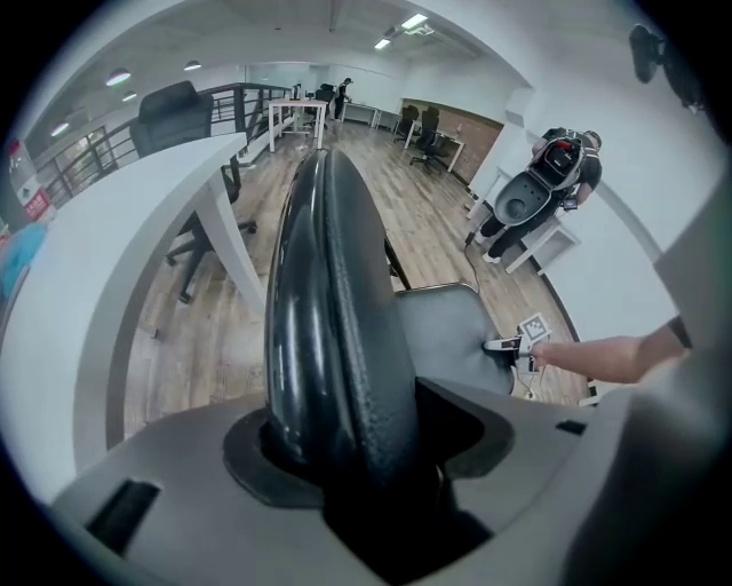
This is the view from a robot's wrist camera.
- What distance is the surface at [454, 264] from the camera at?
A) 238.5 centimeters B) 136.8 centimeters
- B
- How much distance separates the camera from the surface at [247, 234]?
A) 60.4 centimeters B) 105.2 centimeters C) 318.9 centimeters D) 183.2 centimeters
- B
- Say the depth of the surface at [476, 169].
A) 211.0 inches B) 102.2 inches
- B
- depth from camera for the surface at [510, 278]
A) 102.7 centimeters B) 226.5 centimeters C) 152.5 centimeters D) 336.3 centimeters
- C
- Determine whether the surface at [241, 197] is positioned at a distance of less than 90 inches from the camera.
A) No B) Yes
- B
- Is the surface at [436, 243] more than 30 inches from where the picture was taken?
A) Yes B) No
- A
